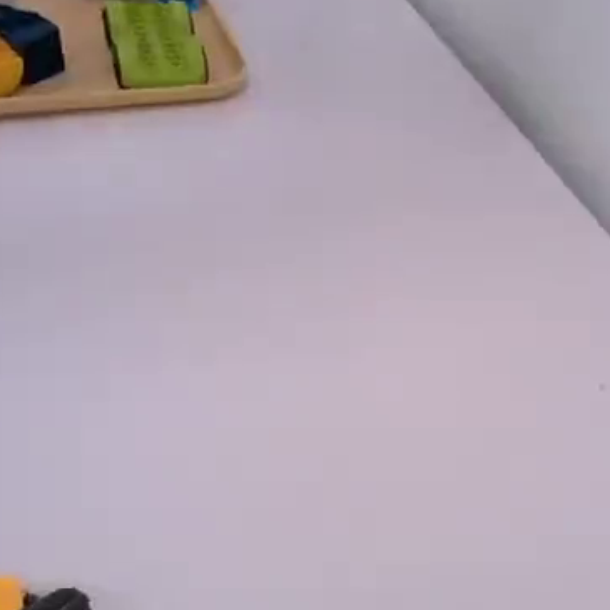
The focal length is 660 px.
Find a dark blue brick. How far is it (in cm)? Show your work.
Pixel: (30, 44)
Opposite edges: (11, 46), (56, 25)
Size in the image = √((56 − 11)² + (46 − 25)²) = 50 px
Actual size ≈ 3.3 cm
Depth = focal length × actual size / size in the image = 660 × 3.3 / 50 = 43.6 cm
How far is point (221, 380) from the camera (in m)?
0.331
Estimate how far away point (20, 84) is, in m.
0.430
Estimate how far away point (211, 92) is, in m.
0.463
